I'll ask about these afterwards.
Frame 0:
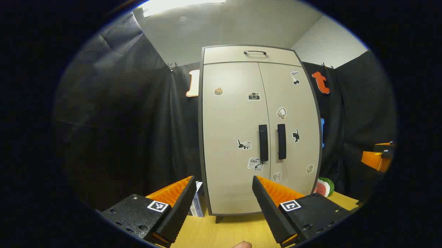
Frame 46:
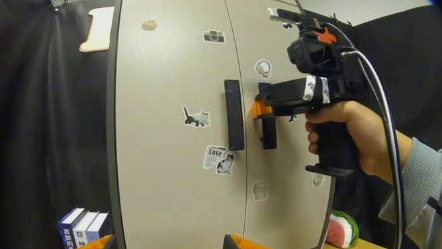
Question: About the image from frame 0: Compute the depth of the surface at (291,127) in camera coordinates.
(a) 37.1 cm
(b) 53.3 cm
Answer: (a) 37.1 cm

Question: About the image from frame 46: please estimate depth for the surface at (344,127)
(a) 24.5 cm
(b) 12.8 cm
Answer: (a) 24.5 cm

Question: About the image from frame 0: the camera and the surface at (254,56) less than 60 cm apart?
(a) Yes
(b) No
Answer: (a) Yes

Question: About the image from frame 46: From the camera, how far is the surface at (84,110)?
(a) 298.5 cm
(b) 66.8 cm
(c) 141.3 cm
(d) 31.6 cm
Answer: (b) 66.8 cm

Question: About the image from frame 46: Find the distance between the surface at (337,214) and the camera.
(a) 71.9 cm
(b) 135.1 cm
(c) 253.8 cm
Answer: (a) 71.9 cm

